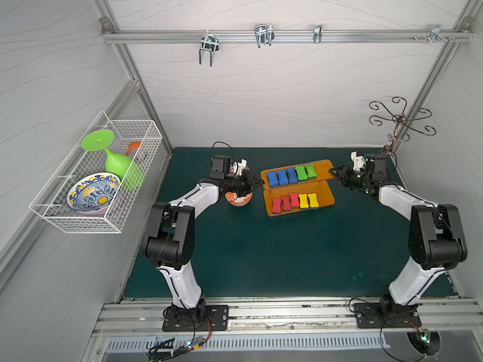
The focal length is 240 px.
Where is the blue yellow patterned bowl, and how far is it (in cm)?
(95, 192), 64.0 cm
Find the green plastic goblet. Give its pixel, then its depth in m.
(99, 140), 0.592 m
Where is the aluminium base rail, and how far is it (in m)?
(246, 318), 0.767 m
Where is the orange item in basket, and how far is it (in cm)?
(131, 145), 78.8 cm
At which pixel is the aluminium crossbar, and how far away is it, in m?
(441, 37), 0.752 m
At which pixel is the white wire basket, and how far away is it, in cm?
(105, 180), 64.0 cm
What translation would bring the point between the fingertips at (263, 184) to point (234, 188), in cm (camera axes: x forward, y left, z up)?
-9.8, 9.6, -0.9
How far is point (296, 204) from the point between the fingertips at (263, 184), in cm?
17.5
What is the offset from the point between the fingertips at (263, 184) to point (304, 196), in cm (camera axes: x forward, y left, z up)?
9.1, -17.4, -5.9
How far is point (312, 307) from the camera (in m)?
0.786
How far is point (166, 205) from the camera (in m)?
0.525
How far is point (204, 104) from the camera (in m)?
1.063
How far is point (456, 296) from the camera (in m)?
0.813
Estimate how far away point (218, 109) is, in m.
1.073
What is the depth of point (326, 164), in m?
0.987
